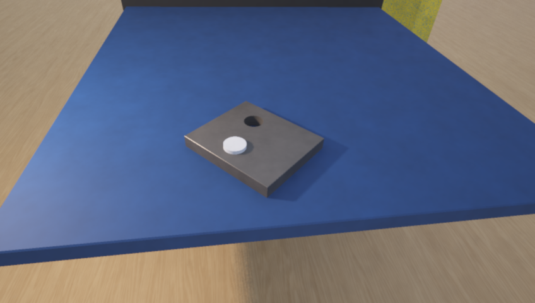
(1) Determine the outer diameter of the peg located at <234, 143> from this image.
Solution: about 1.4 inches
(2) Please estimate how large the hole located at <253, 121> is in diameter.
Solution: about 1.4 inches
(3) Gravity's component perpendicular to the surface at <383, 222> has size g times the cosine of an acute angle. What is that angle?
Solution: about 90°
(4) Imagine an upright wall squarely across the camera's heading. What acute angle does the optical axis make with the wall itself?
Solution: about 50°
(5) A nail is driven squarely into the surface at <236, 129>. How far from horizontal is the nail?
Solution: about 90°
